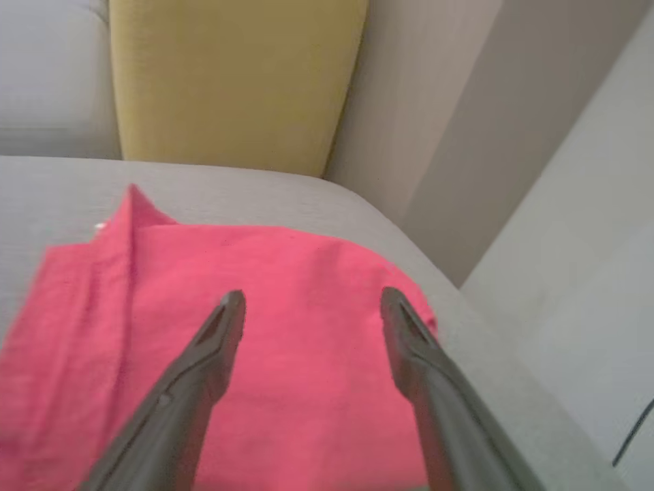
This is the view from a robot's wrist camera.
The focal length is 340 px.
- In terms of depth, which comes first from the camera: the garment at (253, 326) or the pale wall at (621, 205)? Reply in plain English.
- From the camera's viewpoint, the closer of the garment at (253, 326) and the pale wall at (621, 205) is the garment.
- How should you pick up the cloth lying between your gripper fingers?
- Pinch a raised fold of the fabric between your fingertips and lift gently so it doesn't slip or snag.
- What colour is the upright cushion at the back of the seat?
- Mustard yellow
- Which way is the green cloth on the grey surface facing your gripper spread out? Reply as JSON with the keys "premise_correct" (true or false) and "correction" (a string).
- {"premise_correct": false, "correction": "The cloth on the grey surface is pinkish red, not green."}
